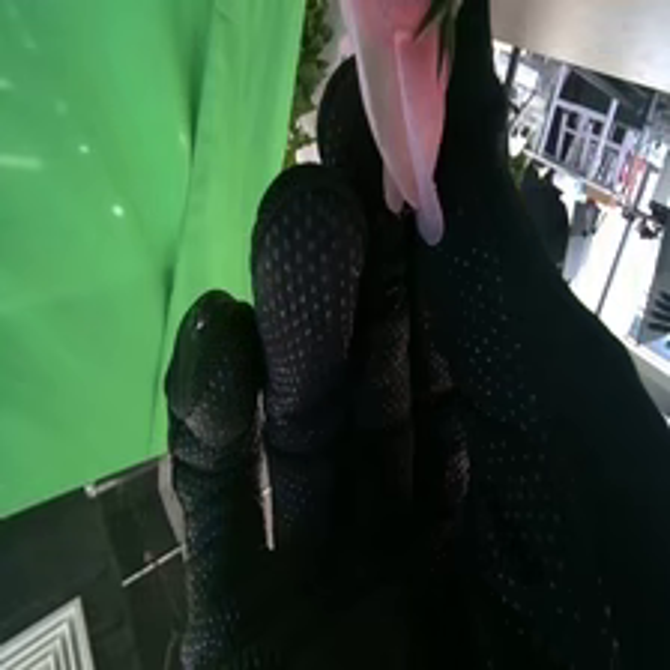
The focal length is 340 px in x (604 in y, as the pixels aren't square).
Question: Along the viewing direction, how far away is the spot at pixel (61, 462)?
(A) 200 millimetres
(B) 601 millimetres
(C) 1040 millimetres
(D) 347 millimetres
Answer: C

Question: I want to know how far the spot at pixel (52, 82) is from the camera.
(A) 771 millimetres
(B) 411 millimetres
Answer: A

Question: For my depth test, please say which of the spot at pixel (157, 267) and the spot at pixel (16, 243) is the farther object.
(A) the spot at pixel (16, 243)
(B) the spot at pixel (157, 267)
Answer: B

